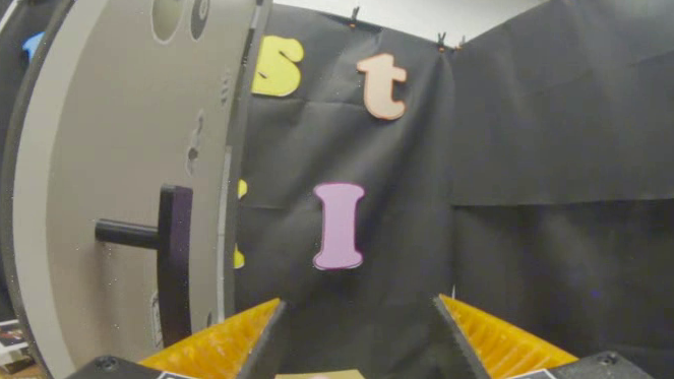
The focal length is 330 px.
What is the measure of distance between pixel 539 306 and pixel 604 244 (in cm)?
25.7

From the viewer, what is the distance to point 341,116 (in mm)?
997

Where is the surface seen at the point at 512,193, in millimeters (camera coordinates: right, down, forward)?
(473, 15, 811)

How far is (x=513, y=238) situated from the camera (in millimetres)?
815

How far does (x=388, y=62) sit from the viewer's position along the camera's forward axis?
3.491 ft

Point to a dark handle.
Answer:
[174, 261]

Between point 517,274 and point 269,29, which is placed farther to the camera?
point 269,29

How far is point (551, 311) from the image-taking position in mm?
645

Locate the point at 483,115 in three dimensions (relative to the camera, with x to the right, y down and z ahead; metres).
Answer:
(0.459, -0.267, 0.953)

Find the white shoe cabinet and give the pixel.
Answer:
[125,139]

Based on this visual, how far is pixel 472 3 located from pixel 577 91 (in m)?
1.106

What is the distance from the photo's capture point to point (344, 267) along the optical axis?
0.955 m

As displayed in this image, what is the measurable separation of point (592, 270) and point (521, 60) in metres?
0.687

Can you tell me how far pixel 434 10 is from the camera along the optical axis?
1264 mm

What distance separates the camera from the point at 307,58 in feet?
3.265

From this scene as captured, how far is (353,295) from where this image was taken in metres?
0.966

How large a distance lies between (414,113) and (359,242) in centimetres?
51.6

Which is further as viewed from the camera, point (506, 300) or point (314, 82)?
point (314, 82)

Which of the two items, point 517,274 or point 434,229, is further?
point 434,229
